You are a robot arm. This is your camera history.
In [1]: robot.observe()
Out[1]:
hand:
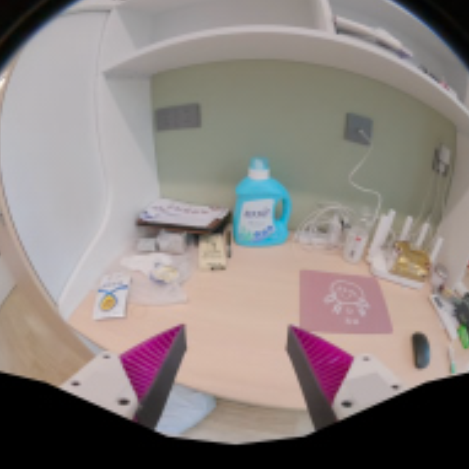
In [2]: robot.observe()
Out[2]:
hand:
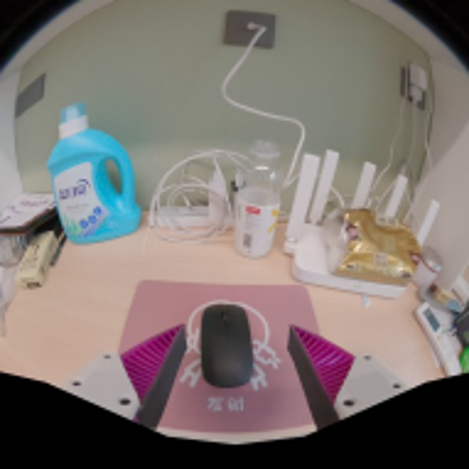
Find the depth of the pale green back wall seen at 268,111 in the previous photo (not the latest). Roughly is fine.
582 mm.
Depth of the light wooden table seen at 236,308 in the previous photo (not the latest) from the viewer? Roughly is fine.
488 mm.
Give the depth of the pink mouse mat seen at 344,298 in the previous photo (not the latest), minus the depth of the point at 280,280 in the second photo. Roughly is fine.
173 mm.
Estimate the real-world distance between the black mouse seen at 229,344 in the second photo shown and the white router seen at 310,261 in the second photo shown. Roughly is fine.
182 mm.
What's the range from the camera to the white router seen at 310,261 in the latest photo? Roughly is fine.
317 mm.
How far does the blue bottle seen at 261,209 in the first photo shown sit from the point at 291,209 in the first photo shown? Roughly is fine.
160 mm.
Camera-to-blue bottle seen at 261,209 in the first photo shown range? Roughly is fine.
626 mm.
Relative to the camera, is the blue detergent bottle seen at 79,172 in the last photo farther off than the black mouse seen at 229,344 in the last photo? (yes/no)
Yes.
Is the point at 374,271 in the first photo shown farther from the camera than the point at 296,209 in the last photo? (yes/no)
Yes.
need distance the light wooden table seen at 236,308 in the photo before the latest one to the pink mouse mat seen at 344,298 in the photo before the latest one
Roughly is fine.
288 mm.
